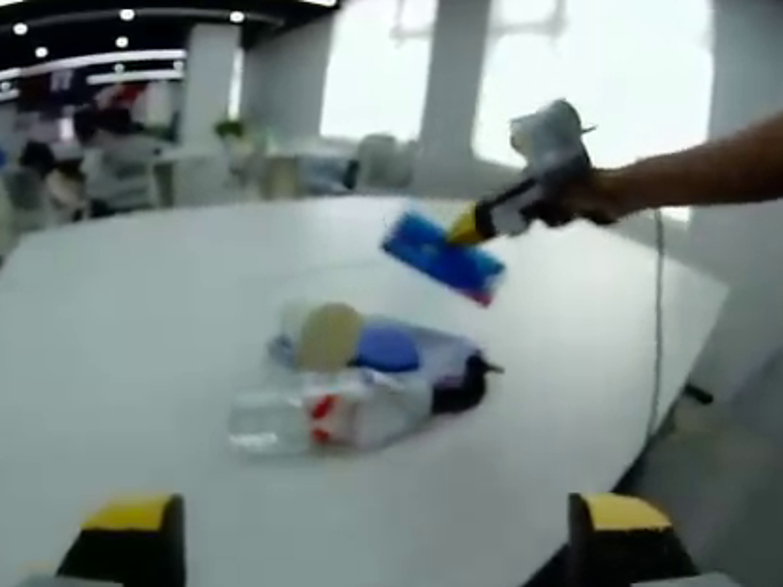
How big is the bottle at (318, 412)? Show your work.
True size ≈ 18.0 cm
Edges: (231, 419), (431, 404)
Size in pixels = √((431 − 231)² + (419 − 404)²) = 201 px
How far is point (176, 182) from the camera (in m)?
2.655
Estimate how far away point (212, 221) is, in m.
0.929
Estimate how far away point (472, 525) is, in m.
0.272
